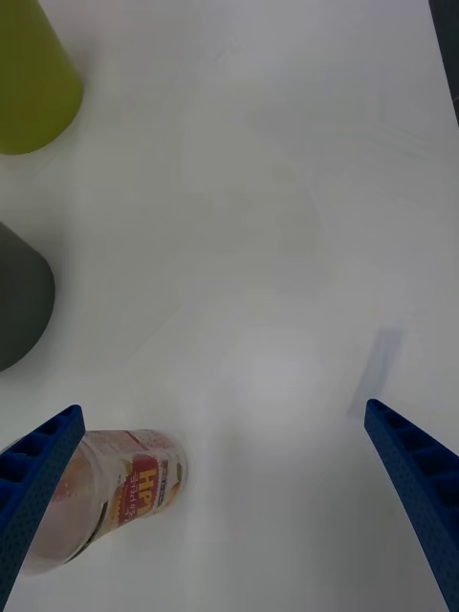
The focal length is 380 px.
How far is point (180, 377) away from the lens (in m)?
0.35

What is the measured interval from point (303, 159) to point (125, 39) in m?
0.32

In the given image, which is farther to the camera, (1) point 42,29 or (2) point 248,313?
(1) point 42,29

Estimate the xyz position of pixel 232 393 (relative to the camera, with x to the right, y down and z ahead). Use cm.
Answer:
(0.4, 7.7, 33.7)

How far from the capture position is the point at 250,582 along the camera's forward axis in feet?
0.96

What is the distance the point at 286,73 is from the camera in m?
0.43

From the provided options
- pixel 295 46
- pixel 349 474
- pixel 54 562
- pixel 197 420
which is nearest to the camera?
pixel 54 562

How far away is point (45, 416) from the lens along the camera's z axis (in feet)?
1.21

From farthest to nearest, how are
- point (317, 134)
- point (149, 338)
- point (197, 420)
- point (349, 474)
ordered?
point (317, 134) → point (149, 338) → point (197, 420) → point (349, 474)

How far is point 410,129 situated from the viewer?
1.248 feet

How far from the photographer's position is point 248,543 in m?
0.30

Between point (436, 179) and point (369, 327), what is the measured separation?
0.536ft

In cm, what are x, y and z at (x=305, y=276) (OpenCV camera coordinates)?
(7.3, -2.9, 35.5)

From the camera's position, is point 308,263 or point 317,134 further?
point 317,134

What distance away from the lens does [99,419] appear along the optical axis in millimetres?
356

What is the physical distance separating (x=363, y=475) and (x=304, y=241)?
21.3cm

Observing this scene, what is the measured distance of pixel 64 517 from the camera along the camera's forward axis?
177 millimetres

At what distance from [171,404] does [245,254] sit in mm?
161

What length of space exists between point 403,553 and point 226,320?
23.1 centimetres

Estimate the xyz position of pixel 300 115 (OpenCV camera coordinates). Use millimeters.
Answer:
(80, -211, 410)

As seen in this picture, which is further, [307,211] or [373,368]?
[307,211]

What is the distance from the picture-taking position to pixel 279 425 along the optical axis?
12.67 inches

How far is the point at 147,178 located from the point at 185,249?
0.11m
